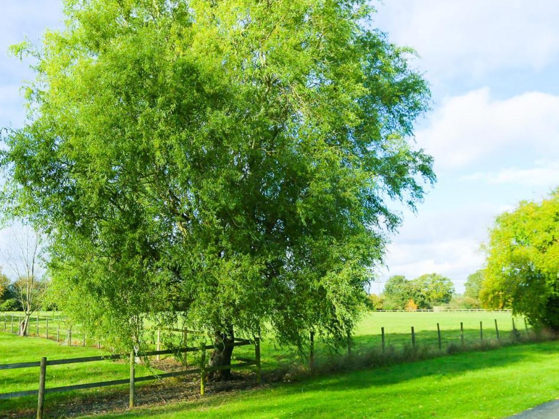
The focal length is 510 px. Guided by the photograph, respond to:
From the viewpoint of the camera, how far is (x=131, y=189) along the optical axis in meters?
14.3

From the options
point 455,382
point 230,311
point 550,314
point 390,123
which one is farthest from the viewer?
point 550,314

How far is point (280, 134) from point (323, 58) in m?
3.11

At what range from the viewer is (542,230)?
122 ft

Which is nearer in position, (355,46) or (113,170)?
(113,170)

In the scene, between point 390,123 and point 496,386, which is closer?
point 496,386

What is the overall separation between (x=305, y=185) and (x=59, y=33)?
436 inches

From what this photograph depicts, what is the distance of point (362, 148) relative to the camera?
1803 centimetres

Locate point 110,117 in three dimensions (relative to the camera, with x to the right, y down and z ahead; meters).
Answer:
(-4.44, -2.41, 13.36)

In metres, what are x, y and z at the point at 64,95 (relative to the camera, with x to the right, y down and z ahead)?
(-6.52, -3.47, 15.44)

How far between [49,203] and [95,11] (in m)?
7.69

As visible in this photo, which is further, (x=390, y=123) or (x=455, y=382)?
(x=390, y=123)

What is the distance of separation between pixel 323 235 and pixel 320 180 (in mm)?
1685

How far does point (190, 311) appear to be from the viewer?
13.8 meters

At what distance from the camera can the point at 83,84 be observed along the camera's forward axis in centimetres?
1418

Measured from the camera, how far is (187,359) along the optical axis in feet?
61.2

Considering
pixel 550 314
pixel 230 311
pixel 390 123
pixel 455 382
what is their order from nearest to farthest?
pixel 230 311, pixel 455 382, pixel 390 123, pixel 550 314

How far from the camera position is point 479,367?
21422mm

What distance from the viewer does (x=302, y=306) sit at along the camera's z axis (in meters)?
14.8

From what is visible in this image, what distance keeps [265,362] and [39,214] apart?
41.7 ft

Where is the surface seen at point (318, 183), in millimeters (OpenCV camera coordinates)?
(1114, -737, 14581)

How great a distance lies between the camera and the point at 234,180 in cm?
1430

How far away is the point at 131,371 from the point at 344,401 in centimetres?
604
